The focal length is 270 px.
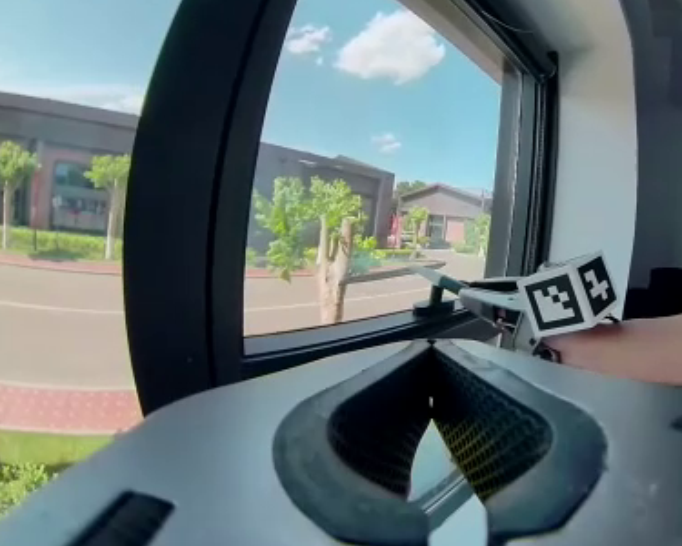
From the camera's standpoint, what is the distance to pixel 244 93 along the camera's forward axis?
0.857 feet

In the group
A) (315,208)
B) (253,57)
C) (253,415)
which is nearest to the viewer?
(253,415)

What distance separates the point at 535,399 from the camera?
60 mm

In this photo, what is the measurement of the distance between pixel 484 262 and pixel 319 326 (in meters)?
0.55

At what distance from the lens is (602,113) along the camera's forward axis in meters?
0.48

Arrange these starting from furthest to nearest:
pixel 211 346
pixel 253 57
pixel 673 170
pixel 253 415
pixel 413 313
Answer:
pixel 673 170 > pixel 413 313 > pixel 211 346 > pixel 253 57 > pixel 253 415

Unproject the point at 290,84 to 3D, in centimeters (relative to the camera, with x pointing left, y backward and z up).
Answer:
(9.1, -35.9, 26.9)

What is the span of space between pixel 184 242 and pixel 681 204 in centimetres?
205.1

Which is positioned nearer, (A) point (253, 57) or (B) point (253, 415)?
(B) point (253, 415)

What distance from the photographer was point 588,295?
19.5 centimetres

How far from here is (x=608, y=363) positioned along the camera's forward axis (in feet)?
0.72

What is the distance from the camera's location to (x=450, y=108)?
0.53 meters

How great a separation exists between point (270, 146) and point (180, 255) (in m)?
0.20

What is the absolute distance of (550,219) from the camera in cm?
69.5

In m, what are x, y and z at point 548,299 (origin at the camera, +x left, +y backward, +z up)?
(-0.199, -0.227, -0.037)

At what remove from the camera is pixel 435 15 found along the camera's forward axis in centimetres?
42.5

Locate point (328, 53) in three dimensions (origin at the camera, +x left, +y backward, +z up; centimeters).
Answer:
(4.3, -36.6, 34.4)

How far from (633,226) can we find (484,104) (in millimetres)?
568

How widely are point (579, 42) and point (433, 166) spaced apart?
71.3 cm

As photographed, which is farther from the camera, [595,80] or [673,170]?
[673,170]

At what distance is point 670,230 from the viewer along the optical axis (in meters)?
0.83

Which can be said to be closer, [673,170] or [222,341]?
[222,341]

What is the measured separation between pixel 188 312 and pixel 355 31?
0.48m
